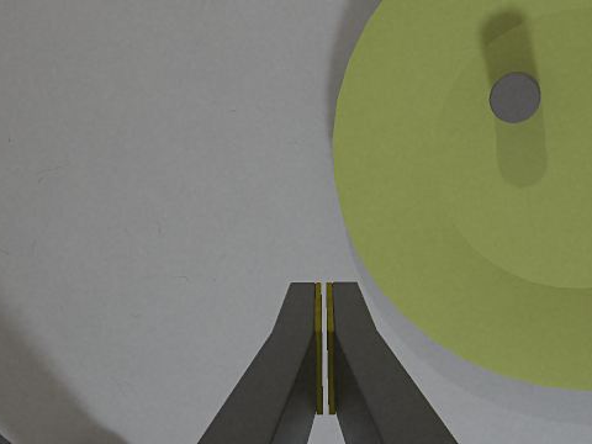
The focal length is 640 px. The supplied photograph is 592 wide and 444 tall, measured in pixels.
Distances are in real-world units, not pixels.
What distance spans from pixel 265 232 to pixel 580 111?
168mm

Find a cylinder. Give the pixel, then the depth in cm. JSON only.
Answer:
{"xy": [514, 98], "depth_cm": 26.4}

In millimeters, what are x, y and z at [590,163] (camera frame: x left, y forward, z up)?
(-130, 280, 26)

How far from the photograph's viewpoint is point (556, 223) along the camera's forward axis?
0.292 meters

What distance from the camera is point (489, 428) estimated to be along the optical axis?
0.334 m

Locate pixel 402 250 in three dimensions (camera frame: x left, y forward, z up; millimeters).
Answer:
(-52, 313, -14)

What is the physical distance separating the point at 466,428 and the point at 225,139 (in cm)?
20.0

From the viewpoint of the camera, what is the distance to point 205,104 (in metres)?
0.343

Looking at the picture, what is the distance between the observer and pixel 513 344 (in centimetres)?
30.5

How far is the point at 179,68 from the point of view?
0.343 meters

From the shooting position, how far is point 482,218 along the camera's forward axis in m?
0.303

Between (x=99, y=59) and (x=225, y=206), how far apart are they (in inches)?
4.19

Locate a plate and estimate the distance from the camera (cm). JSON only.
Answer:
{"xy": [548, 199], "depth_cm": 29.0}

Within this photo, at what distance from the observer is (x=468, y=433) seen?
1.112 ft

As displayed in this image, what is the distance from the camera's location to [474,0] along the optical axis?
27.4cm

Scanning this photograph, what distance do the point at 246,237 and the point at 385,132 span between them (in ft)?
0.333
